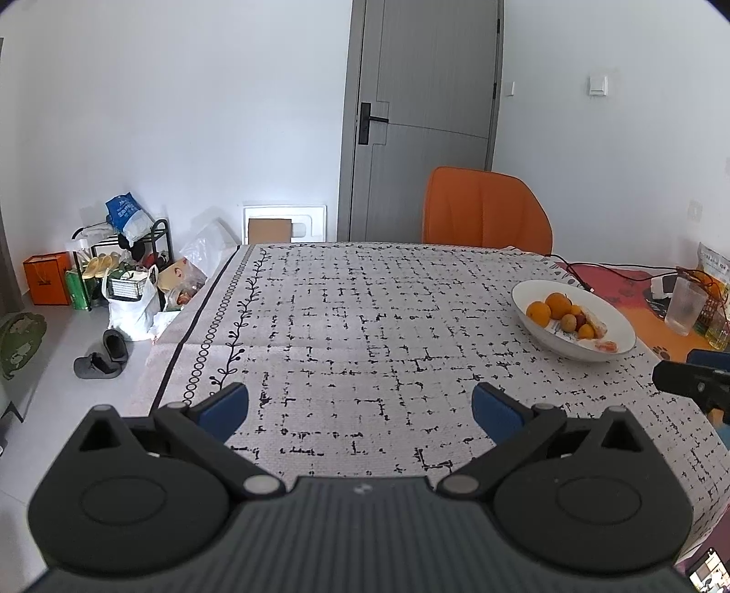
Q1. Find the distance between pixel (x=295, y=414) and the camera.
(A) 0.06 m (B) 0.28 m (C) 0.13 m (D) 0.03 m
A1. (B)

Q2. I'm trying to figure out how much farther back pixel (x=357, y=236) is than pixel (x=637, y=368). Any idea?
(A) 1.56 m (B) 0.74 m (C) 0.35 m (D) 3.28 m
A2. (A)

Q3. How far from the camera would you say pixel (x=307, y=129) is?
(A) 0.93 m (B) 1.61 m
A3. (B)

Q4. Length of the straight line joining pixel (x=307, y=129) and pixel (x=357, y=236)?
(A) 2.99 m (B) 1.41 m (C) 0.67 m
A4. (C)

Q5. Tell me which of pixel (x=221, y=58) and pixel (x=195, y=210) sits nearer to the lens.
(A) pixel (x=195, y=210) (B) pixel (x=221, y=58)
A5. (B)

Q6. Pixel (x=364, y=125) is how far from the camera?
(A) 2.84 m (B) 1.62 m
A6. (B)

